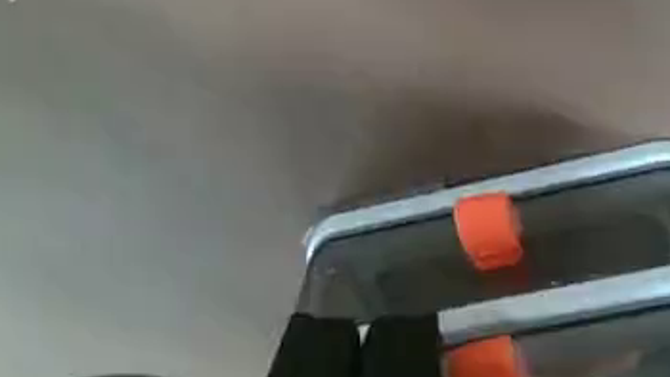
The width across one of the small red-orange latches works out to 0.016 m.
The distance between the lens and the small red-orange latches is 0.197 m.
